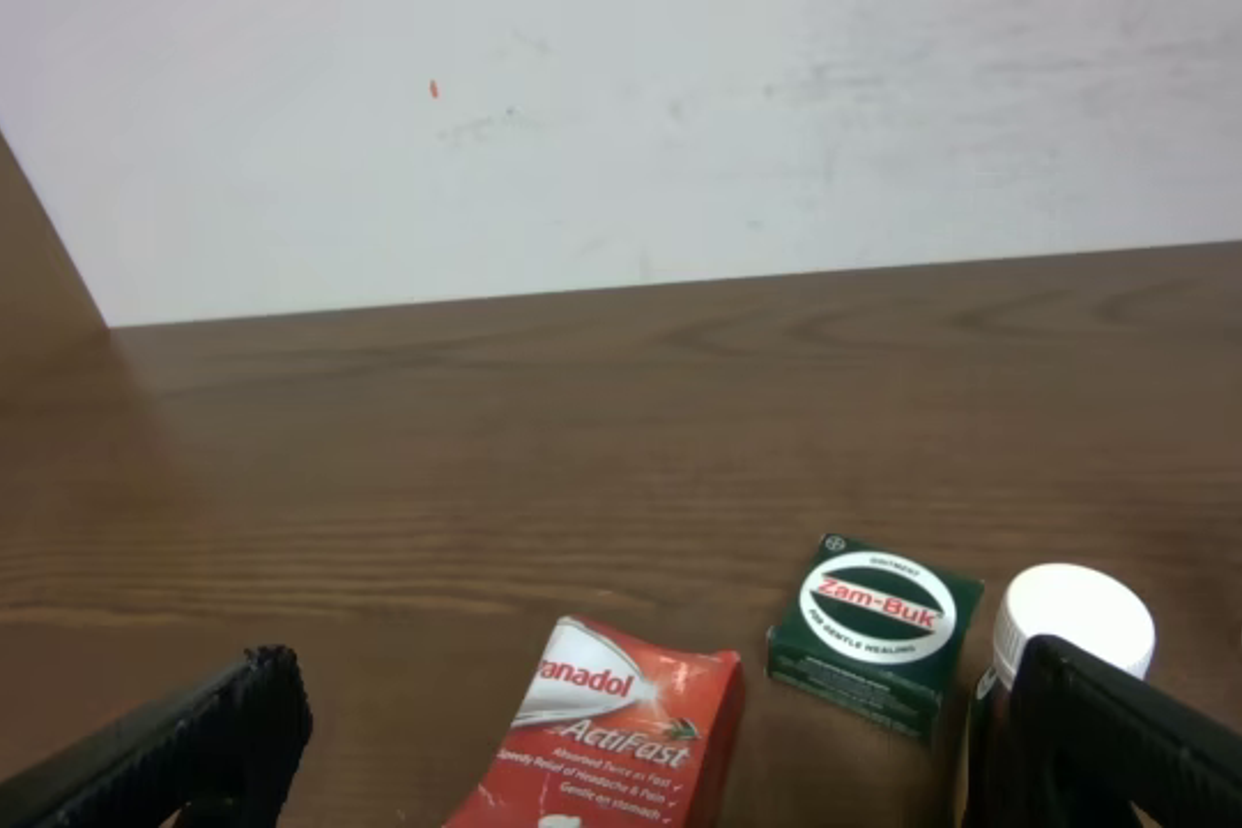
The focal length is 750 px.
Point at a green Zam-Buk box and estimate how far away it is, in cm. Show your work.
Pixel: (868, 635)
Edges: (792, 601), (956, 662)
Apparent span = sqrt((956 - 792)^2 + (662 - 601)^2) = 175 px
True span: about 6.0 cm
Distance = focal length * true span / apparent span = 750 * 6.0 / 175 = 25.7 cm
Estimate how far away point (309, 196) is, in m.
0.614
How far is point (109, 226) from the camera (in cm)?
64.6
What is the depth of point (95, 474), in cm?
46.9
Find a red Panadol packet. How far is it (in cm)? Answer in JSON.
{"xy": [617, 746], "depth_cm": 22.9}
